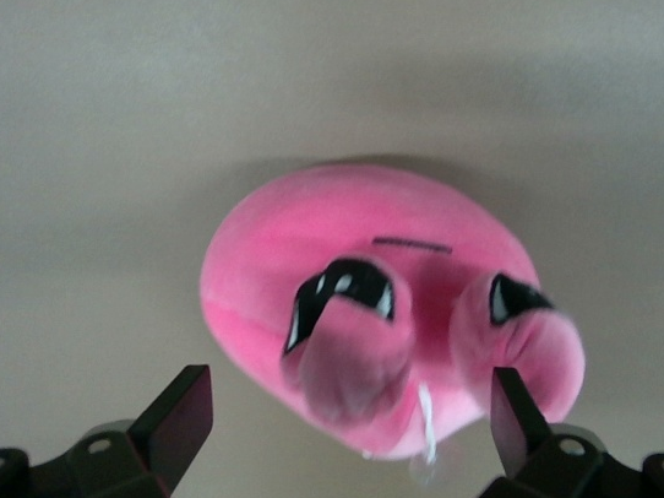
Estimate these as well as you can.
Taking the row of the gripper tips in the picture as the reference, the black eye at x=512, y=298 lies above it.
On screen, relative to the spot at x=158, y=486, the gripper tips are higher.
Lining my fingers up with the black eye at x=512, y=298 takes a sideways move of 6.3 centimetres right.
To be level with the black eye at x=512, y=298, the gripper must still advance 2.7 centimetres.
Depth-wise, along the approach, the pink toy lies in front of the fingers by 3.5 centimetres.
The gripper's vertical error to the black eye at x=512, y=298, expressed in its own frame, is 2.7 centimetres up.
